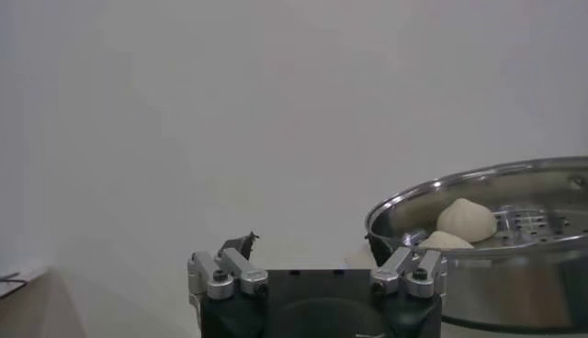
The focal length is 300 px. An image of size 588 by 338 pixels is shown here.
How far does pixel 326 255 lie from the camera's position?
66.0cm

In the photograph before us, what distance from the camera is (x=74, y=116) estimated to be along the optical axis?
0.589 m

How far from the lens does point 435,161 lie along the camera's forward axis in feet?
2.115

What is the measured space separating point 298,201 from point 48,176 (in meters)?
0.507

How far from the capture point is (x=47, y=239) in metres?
0.619

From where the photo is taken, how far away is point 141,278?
642 mm

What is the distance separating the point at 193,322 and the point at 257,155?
39.9 centimetres

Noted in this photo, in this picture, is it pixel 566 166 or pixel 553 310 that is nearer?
pixel 553 310

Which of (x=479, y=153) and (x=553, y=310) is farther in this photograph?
(x=479, y=153)

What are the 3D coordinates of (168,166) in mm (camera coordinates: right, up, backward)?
(-258, 7, -613)

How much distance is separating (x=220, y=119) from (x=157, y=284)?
37.7cm

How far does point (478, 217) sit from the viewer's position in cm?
40.6

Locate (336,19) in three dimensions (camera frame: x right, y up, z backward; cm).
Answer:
(8.0, 29.3, -58.7)

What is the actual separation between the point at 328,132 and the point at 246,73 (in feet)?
0.656

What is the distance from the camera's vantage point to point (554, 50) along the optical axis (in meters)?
0.641

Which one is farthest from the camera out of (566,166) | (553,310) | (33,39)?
(33,39)

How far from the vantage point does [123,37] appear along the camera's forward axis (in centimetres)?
57.3

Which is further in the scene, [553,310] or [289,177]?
[289,177]

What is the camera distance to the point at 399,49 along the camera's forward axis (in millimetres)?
605

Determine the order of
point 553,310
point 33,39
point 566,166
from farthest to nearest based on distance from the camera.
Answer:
point 33,39
point 566,166
point 553,310

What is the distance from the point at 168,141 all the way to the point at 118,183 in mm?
134

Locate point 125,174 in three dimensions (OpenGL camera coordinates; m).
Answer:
(-0.345, -0.008, -0.610)

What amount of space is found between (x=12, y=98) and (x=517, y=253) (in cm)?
82.4
